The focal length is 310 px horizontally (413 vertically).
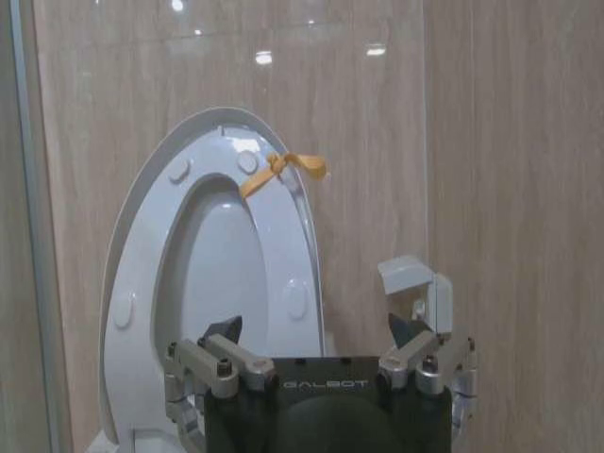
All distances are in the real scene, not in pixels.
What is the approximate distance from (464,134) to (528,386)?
0.363 m

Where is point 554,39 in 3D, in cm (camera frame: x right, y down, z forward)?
(31.3, -18.0, 38.6)

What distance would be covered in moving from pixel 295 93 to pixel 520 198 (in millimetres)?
577

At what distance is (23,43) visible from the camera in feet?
2.655

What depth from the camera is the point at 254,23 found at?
32.55 inches

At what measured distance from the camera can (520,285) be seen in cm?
46.5

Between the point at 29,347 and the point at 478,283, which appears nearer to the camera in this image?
the point at 478,283

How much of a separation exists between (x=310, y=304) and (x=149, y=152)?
2.073 ft

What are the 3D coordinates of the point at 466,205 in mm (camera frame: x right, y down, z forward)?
(328, -37, 624)

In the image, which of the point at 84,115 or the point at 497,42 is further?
the point at 84,115

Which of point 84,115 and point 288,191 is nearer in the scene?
point 288,191

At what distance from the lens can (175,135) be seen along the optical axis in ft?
1.979

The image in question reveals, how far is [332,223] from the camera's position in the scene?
34.09 inches

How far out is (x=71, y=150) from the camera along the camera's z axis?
0.874 m

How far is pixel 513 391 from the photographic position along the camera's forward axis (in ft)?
1.613

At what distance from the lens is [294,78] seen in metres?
0.840

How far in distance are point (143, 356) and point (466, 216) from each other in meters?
0.640

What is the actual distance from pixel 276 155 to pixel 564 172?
0.414 meters

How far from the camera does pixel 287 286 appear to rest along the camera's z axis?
1.661ft

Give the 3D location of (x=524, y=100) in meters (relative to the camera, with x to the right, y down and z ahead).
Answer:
(0.317, -0.141, 0.444)

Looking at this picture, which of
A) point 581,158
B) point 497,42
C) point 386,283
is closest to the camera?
point 581,158

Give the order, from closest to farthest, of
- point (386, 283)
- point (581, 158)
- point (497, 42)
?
point (581, 158)
point (497, 42)
point (386, 283)

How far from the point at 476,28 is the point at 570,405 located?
1.579ft
